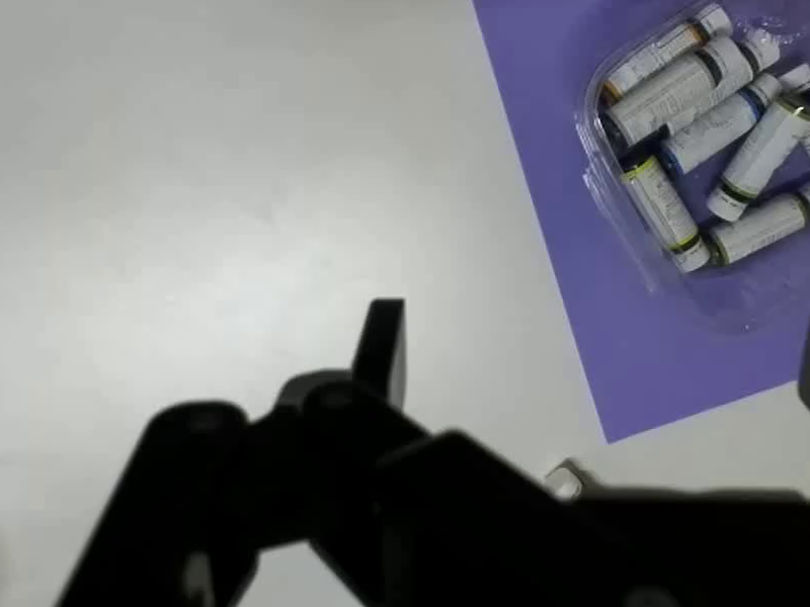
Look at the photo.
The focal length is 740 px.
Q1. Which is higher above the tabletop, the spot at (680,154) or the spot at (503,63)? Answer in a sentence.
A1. The one that's higher is the spot at (680,154).

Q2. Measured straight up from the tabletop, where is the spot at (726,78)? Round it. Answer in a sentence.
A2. The spot at (726,78) is 3 centimeters above the tabletop.

